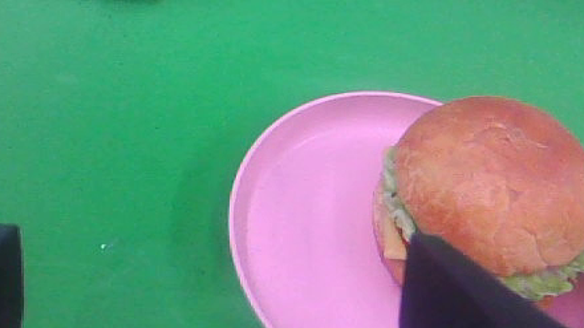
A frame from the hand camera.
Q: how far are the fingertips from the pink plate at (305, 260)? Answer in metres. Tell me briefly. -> roughly 0.268 meters
